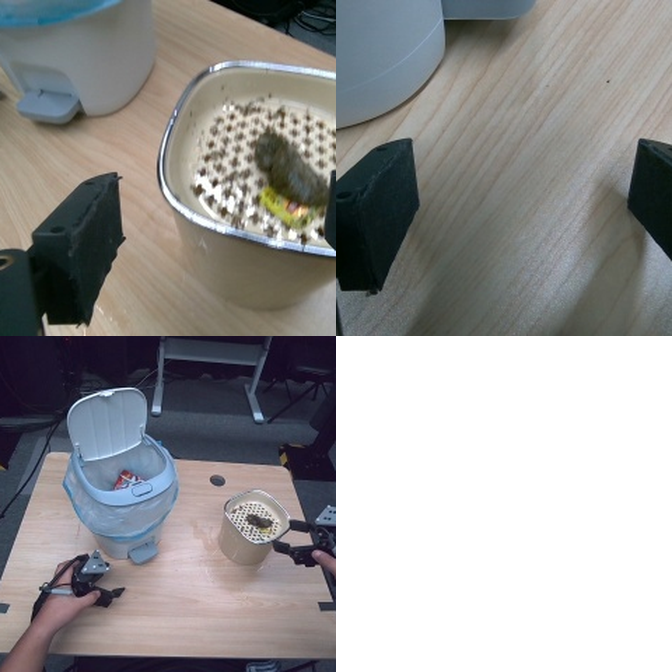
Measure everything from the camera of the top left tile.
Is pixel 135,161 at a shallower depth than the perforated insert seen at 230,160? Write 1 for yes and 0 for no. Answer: 0
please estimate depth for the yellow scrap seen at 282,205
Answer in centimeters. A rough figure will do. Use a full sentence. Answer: The z-distance from the camera to the yellow scrap seen at 282,205 is 17 cm.
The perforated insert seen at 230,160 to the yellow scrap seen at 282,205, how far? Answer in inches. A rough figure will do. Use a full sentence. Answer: In the real scene, the perforated insert seen at 230,160 and the yellow scrap seen at 282,205 are separated by 2 in, point to point.
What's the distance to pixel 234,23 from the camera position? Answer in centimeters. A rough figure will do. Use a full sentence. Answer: Pixel 234,23 sits 51 cm from the camera.
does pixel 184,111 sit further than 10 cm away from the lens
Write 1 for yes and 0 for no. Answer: 1
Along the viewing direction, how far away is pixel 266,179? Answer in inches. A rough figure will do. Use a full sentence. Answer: From the lens, pixel 266,179 is about 7 in away.
